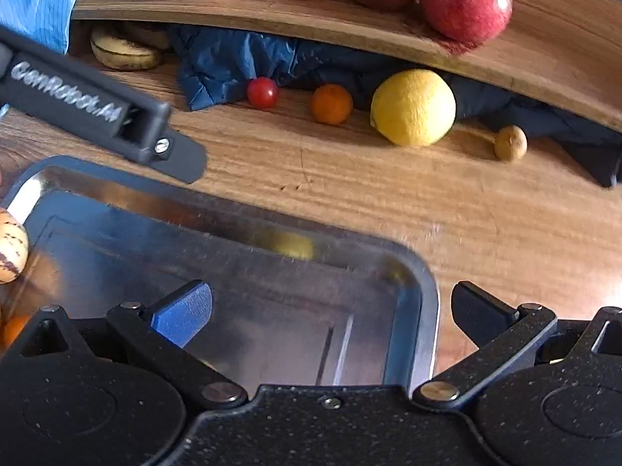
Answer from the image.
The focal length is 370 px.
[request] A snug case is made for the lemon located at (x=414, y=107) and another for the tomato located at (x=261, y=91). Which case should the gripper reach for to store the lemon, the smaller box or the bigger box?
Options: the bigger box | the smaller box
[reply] the bigger box
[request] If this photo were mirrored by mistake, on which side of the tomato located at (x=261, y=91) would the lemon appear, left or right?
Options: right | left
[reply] left
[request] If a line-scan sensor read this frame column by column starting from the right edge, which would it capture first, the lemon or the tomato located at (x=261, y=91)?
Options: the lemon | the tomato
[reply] the lemon
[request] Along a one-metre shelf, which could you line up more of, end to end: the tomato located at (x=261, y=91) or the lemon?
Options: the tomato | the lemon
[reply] the tomato
